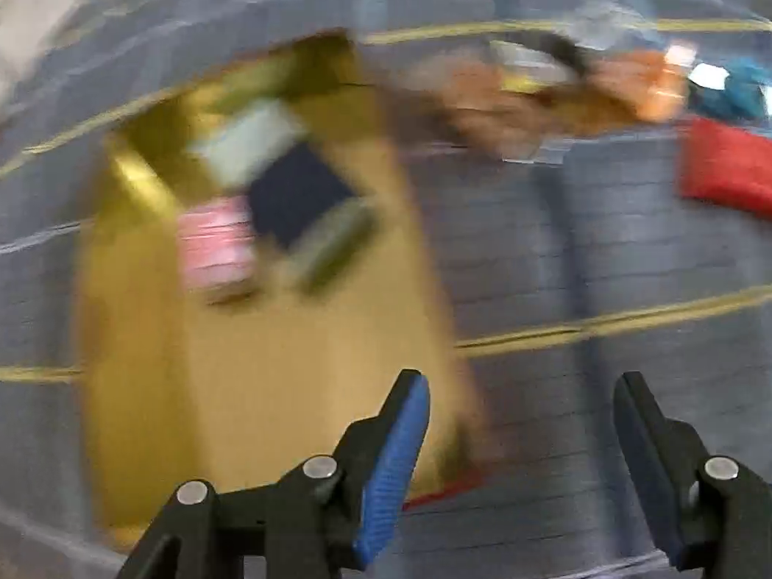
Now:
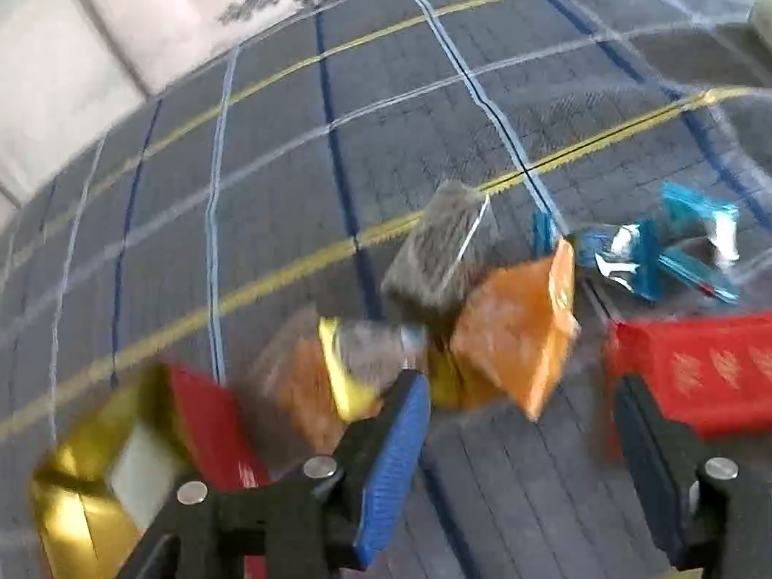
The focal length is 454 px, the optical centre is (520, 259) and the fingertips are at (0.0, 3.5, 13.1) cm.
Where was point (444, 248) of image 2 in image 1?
[597, 27]
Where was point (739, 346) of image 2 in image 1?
out of view
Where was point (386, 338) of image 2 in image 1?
[545, 61]
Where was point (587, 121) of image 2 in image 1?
[688, 12]
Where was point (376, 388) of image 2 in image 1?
[535, 81]
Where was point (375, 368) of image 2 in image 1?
[536, 72]
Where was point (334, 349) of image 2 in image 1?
[502, 55]
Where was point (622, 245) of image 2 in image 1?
[708, 74]
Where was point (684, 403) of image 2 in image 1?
[734, 172]
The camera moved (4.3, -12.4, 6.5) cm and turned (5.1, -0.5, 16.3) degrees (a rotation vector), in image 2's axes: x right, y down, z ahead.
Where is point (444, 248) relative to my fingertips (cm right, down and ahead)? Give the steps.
In image 1: (597, 27)
Lens distortion: too large to triangulate
Depth by eye ≈ 19.8 cm
Right of the camera = (x - centre x) × depth / focal length = (444 - 520) × 19.8 / 454 = -3.3 cm
Down from the camera = (y - centre y) × depth / focal length = (248 - 259) × 19.8 / 454 = -0.5 cm
Offset = (right, down, depth) - fingertips = (-3.3, -0.5, 19.8) - (0.0, 3.5, 13.1) = (-3.3, -4.0, 6.7) cm
Between the fingers? no
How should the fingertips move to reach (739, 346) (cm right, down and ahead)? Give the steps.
In image 1: out of view, so can't triangulate
Depth by eye ≈ 18.6 cm
Right of the camera ≈ 9.9 cm
Down from the camera ≈ 4.0 cm
Offset = (right, down, depth) - fingertips = (9.9, 4.0, 18.6) - (0.0, 3.5, 13.1) = (9.9, 0.5, 5.5) cm
Between the fingers? no
